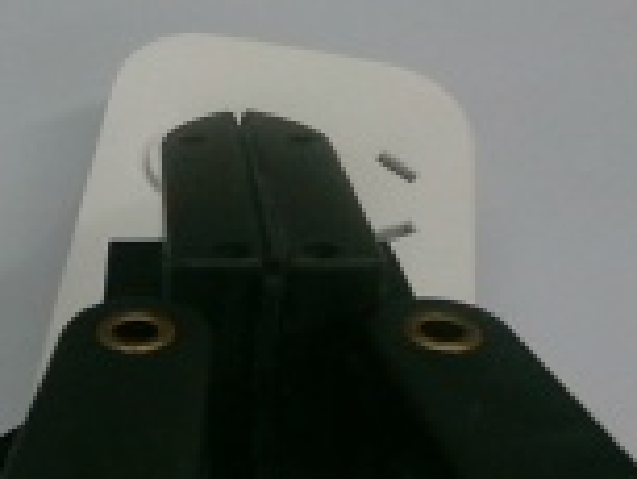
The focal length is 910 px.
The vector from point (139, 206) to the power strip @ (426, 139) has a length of 5.5 centimetres.
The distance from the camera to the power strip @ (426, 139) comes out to 17.2 centimetres.
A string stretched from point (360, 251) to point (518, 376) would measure 1.8 centimetres.
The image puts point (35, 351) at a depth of 16.6 centimetres.
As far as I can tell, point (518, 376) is 7.5 centimetres from the camera.
